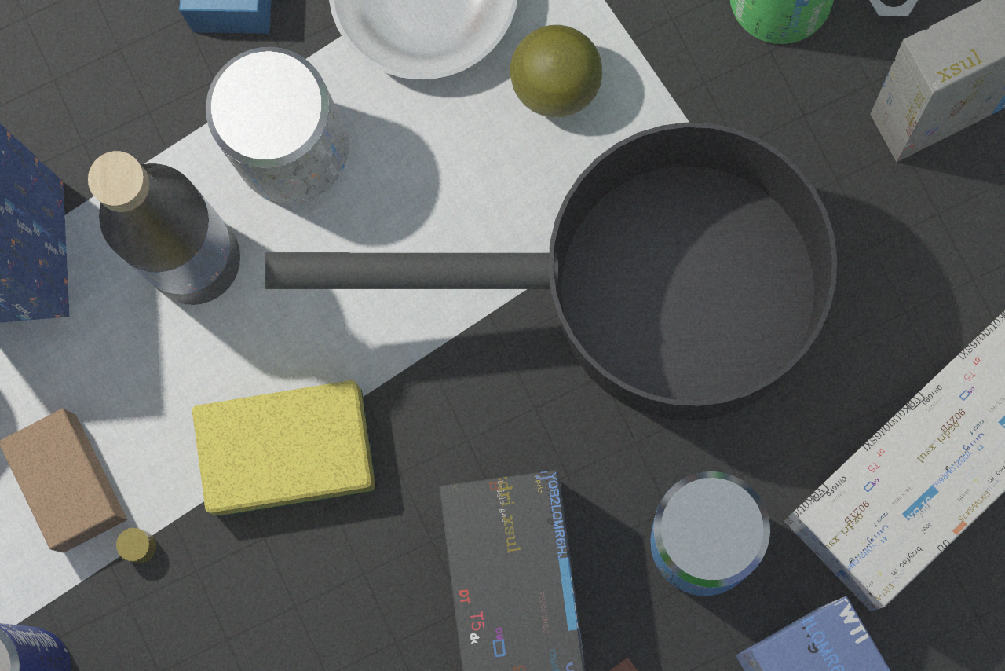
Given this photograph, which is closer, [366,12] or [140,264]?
[140,264]

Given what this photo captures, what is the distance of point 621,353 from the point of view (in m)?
1.43

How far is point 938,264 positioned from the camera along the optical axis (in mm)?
1432

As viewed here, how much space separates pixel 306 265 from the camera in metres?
1.33

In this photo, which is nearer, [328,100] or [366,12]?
[328,100]

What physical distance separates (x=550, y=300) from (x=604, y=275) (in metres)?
0.04

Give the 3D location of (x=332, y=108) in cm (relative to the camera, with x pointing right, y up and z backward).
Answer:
(-10.3, 13.7, -137.5)

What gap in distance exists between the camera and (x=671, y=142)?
54.60 inches

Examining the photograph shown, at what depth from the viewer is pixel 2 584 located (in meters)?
1.43

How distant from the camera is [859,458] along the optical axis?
4.401 ft

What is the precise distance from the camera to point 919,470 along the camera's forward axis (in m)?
1.34

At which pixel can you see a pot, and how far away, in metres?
(653, 269), 1.436 metres

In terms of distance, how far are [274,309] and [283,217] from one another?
0.06 m

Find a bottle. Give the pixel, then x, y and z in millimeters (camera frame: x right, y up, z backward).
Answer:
(164, 228), at (-191, 61, -1289)

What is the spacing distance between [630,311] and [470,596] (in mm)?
217

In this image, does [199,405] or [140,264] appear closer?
[140,264]

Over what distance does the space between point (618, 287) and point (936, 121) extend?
0.728 feet

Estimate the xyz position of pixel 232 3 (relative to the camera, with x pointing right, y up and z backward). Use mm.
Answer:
(-170, 208, -1429)

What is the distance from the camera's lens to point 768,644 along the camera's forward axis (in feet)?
4.05
